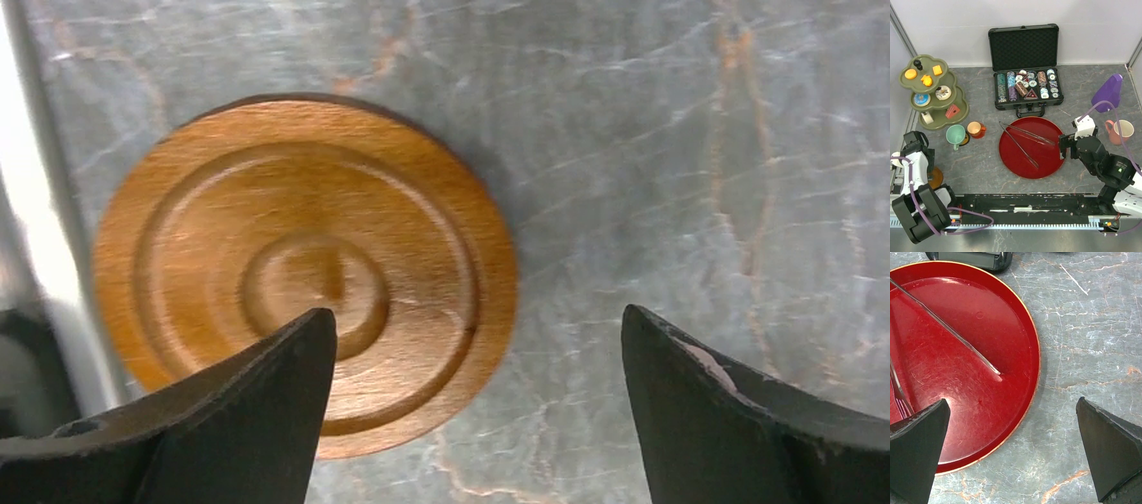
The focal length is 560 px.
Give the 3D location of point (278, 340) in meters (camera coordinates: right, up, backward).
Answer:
(-0.034, -0.019, -0.119)

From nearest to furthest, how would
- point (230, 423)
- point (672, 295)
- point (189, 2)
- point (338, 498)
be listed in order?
point (230, 423), point (189, 2), point (672, 295), point (338, 498)

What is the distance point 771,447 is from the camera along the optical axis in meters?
0.068

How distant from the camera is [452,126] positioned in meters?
0.143

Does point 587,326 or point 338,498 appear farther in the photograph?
point 338,498

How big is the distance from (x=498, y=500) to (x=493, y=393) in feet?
0.167

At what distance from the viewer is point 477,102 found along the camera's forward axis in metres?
0.140

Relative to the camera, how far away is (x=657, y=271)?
16.5cm

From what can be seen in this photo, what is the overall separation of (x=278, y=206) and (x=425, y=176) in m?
0.037

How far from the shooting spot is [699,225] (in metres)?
0.160

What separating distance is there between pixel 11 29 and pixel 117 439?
0.348ft

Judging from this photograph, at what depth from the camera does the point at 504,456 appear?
19.4cm

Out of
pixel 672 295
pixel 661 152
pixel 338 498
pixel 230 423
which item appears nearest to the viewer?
pixel 230 423

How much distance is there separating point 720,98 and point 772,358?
0.096 metres

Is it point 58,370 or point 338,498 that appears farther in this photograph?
point 338,498

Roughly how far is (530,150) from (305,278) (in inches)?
2.70

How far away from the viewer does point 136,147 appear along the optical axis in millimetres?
140

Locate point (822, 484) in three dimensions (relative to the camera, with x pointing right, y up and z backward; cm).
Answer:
(4.1, -2.5, -5.8)

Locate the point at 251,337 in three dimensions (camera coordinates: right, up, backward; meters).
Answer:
(-0.053, -0.023, -0.156)

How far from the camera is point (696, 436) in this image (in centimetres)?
9.3

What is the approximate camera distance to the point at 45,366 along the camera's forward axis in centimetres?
16.0

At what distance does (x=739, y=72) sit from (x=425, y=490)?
166mm

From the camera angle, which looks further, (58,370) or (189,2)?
(58,370)
